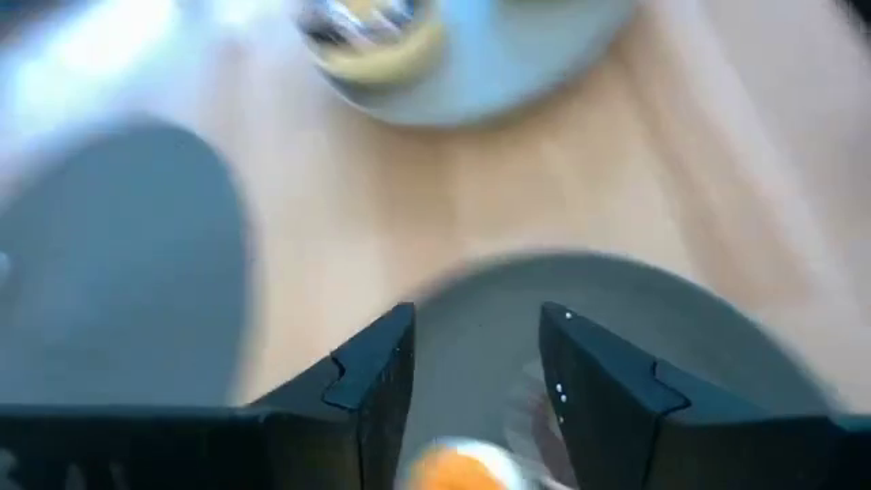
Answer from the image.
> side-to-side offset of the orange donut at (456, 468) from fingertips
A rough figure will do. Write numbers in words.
Left by four millimetres.
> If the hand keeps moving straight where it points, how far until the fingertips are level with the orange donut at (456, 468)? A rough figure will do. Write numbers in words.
Thirty-four millimetres.
